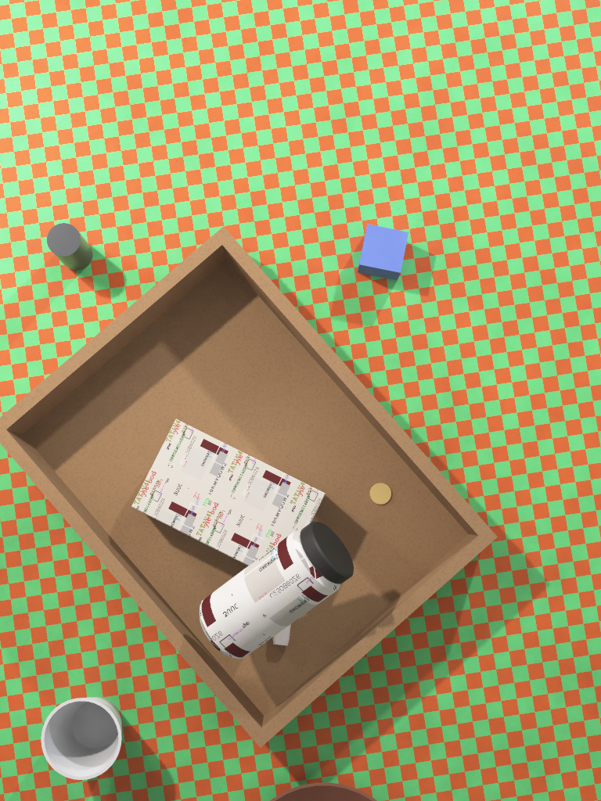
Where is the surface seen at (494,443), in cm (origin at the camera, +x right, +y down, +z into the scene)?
(19.8, 4.4, 127.8)

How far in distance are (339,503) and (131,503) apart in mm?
211

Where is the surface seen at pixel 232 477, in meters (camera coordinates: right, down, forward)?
(-0.065, 0.074, 1.208)

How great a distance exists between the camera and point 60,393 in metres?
1.244

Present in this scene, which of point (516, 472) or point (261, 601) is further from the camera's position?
point (516, 472)

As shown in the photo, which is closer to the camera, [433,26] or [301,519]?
[301,519]

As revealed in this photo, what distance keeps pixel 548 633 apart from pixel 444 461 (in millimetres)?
201

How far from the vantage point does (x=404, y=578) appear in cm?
126.3

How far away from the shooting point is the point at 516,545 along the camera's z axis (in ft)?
4.163

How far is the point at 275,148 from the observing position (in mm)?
1304

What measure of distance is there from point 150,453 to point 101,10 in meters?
0.469

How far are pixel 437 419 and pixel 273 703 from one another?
1.084ft

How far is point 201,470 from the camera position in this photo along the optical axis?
120.9 cm

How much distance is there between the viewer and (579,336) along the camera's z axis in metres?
1.287

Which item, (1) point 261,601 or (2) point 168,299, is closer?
(1) point 261,601

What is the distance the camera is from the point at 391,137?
51.39 inches

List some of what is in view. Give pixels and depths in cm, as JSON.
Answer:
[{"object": "cylinder", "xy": [70, 246], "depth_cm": 122.1}, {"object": "block", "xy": [383, 252], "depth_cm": 125.2}]

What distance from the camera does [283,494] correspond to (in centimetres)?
120.7
